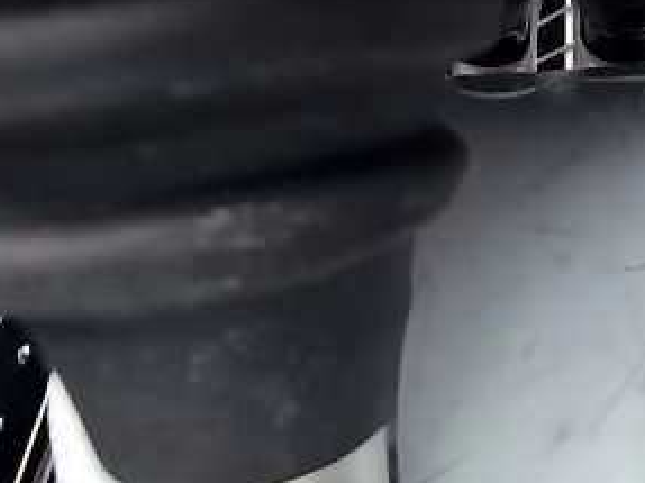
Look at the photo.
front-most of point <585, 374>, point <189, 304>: point <189, 304>
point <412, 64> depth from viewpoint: 0.057 metres
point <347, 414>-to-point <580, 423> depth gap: 0.022 metres
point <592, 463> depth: 0.085 metres
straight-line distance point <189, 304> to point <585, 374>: 0.058 metres
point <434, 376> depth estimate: 0.095 metres
